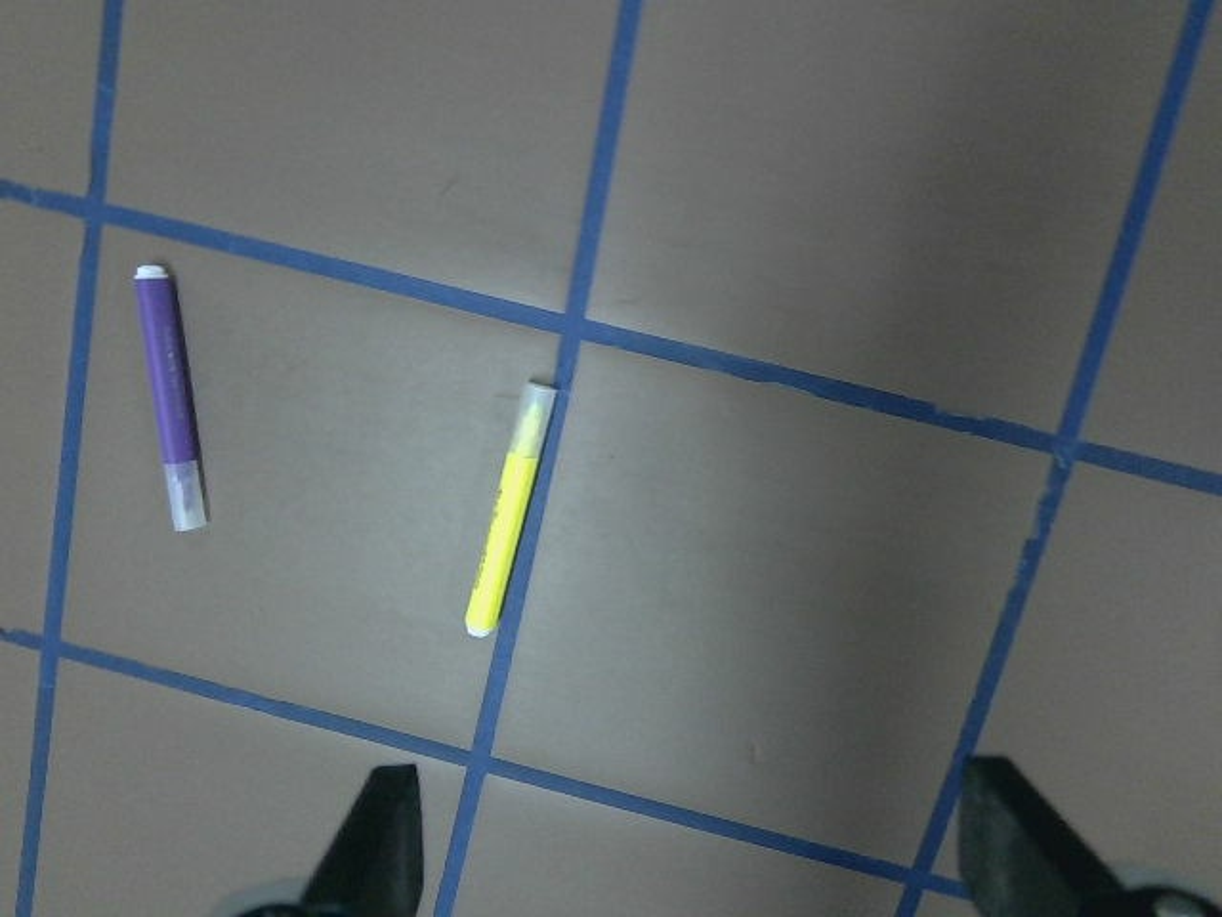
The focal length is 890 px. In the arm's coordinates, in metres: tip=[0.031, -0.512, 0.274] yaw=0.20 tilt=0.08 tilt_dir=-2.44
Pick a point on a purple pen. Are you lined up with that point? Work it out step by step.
Purple pen: at (155, 287)
Going straight down, the gripper lands at: (685, 491)
Error right in the image: about -0.253 m
Error up in the image: about 0.104 m
Image right, in the arm's axes = (cos(yaw), sin(yaw)) = (cos(0.20), sin(0.20)) = (0.980, 0.199)
Image up, in the arm's axes = (-sin(yaw), cos(yaw)) = (-0.199, 0.980)
Move = error right * image right + error up * image up = -0.253 * (0.980, 0.199) + 0.104 * (-0.199, 0.980) = (-0.269, 0.052) m
New position = tip + move = (0.031, -0.512) + (-0.269, 0.052) = (-0.238, -0.460) m
Distance to move = sqrt((-0.269)^2 + 0.052^2) = 0.274 m
Lined up (within 0.02 m)? 0.274 >= 0.02, so no
